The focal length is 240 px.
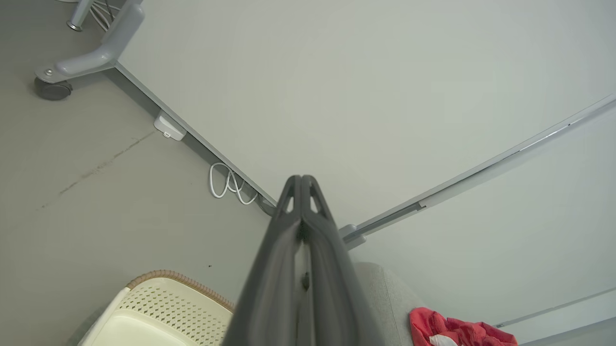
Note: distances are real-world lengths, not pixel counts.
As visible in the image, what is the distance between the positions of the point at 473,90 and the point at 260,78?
1.927 feet

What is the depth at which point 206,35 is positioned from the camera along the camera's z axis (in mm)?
587

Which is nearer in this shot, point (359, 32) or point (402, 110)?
point (359, 32)

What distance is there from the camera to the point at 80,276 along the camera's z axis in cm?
39.9

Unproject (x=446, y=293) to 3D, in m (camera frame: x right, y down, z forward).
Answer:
(0.690, 0.638, 1.149)

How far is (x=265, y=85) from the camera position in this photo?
25.60 inches

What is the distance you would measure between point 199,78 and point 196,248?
0.464 meters

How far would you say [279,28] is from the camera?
57.3 centimetres

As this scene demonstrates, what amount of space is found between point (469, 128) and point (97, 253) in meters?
0.969

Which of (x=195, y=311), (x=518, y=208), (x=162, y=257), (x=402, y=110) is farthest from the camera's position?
(x=518, y=208)

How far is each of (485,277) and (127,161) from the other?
147.1cm

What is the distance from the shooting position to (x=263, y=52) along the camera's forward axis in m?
0.604

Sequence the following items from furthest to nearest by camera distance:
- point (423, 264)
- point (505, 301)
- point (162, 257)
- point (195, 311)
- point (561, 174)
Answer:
point (505, 301) → point (423, 264) → point (561, 174) → point (162, 257) → point (195, 311)

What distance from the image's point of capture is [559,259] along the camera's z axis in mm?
970

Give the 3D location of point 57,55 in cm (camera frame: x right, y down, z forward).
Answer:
(-65.8, -29.2, 57.2)

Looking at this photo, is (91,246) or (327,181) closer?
(91,246)

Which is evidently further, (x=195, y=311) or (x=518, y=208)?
(x=518, y=208)

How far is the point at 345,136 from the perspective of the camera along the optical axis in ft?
2.373

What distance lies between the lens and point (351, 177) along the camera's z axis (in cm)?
80.5

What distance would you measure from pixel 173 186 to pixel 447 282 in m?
1.238

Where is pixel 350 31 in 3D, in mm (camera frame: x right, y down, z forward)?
(104, -332, 571)

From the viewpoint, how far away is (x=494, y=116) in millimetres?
669

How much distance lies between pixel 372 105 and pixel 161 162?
0.625 m
